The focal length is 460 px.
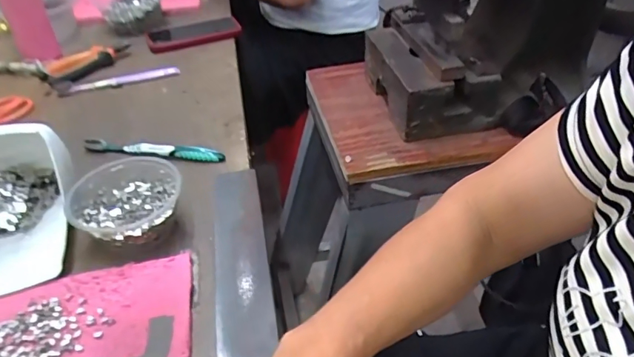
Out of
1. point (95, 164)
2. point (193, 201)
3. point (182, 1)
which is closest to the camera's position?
point (193, 201)

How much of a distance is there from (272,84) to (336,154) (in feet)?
1.905

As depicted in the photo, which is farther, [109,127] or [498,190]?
[109,127]

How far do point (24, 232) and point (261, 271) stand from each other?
251mm

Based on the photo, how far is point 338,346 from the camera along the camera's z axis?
30.3 centimetres

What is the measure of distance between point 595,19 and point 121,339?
0.756m

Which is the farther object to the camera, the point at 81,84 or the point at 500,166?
the point at 81,84

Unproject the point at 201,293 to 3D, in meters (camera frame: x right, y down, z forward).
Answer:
(-0.103, 0.103, 0.417)

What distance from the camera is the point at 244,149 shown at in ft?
1.942

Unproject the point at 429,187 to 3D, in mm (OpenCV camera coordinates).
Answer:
(153, 13, 633)

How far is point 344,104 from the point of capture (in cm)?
73.2

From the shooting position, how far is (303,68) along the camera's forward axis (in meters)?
1.183

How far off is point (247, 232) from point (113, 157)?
24.3 cm

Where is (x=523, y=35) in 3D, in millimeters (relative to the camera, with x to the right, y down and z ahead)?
(276, -191, 623)

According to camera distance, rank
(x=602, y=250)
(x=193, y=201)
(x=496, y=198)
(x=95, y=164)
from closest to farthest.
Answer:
(x=602, y=250)
(x=496, y=198)
(x=193, y=201)
(x=95, y=164)

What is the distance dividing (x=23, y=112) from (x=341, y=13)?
2.580 feet

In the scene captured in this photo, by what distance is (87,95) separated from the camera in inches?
28.08

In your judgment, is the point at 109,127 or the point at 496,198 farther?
the point at 109,127

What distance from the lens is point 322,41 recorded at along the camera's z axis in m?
1.230

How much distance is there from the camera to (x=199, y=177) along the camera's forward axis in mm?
550

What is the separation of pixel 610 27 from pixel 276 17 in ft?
2.625

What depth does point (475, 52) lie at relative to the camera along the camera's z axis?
2.069ft

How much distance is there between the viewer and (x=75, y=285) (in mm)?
414
